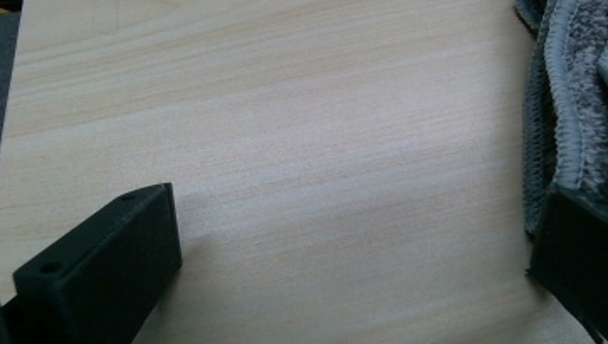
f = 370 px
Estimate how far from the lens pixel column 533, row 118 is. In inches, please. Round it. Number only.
4
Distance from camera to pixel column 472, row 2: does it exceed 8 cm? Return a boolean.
true
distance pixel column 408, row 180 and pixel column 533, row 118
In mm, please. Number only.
44
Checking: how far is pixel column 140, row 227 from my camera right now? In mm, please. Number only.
75
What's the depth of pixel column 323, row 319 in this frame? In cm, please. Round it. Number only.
9
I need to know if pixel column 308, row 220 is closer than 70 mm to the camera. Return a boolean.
false
